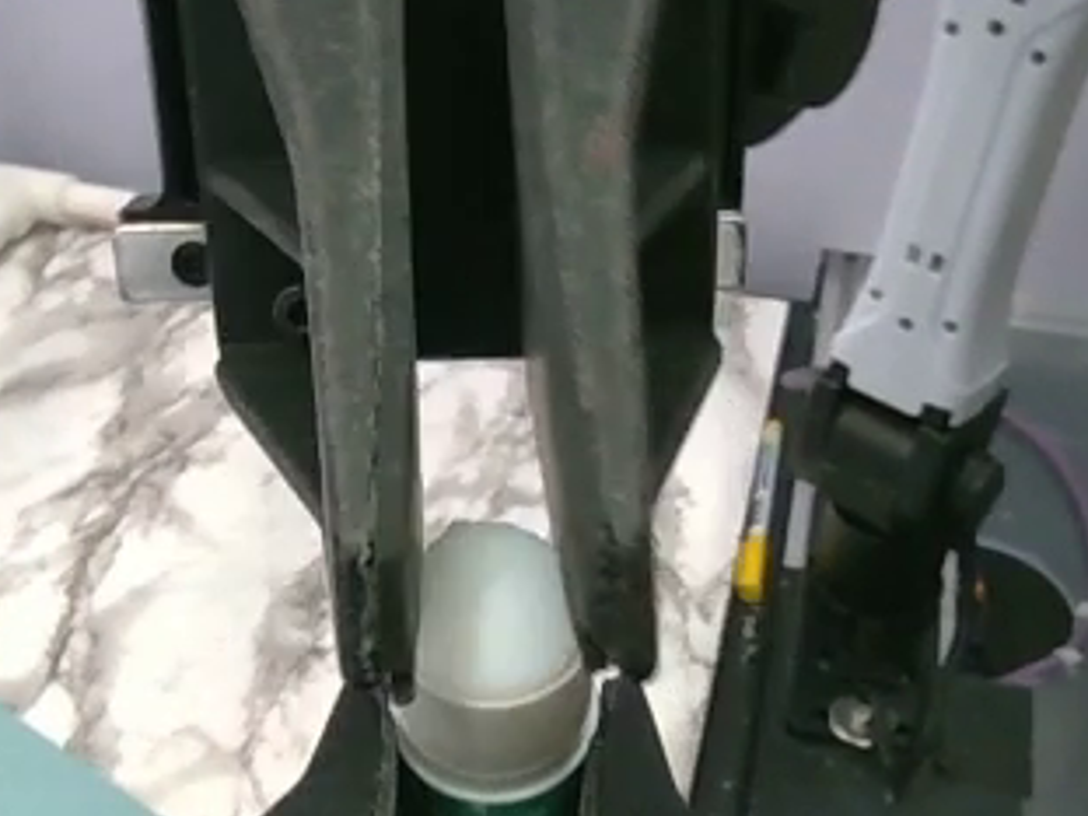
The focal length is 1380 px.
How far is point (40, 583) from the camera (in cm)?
68.6
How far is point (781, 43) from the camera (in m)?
0.253
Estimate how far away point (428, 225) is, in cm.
16.4
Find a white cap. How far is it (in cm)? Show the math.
Pixel: (498, 723)
Endpoints: (481, 798), (528, 533)
Size in the image = √((528 − 481)² + (798 − 533)²) = 269 px
True size ≈ 2.3 cm
Depth = focal length × true size ÷ size in the image = 1380 × 2.3 ÷ 269 = 11.8 cm
